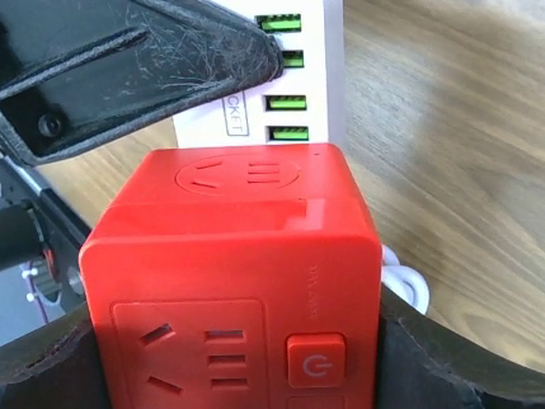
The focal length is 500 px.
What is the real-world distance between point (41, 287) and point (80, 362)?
48.3cm

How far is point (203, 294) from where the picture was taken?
0.100 meters

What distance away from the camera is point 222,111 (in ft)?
0.490

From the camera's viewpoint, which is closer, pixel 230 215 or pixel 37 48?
pixel 230 215

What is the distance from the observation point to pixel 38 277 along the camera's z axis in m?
0.524

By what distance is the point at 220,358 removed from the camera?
10.5 centimetres

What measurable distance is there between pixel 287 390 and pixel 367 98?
0.573 feet

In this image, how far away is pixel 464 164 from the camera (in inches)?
9.05

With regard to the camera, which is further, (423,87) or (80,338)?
(423,87)

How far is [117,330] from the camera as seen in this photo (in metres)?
0.103

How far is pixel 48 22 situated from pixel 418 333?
0.121 metres

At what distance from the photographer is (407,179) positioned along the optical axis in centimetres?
25.0

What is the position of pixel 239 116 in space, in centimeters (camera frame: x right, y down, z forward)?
(-1.0, -2.6, 14.9)

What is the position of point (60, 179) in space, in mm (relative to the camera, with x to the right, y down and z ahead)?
(-192, -22, 451)

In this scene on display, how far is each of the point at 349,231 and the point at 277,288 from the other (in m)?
0.018

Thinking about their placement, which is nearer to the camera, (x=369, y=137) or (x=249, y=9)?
(x=249, y=9)

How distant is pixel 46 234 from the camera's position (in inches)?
19.84

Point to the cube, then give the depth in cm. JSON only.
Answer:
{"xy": [238, 291], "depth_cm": 10.0}
